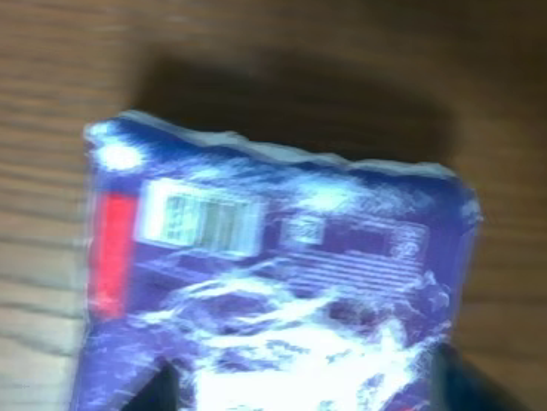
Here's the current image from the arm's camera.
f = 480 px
Is pixel (x=54, y=359) at less than 19 inches from the camera? Answer yes or no.
Yes
Verify: pixel (x=169, y=49) has smaller depth from the camera than pixel (x=151, y=294). Answer yes or no.
No
How far away from the viewer does pixel (x=274, y=206) sit? Use inches.
5.2 inches
Distance of pixel (x=20, y=340) from the lens? Use inches.
7.9 inches
Judging from the image, how far is pixel (x=54, y=359) from pixel (x=169, y=49)? Use inches.
5.4 inches
Compute the depth of pixel (x=280, y=30) in camera coordinates. Use inches.
7.4 inches
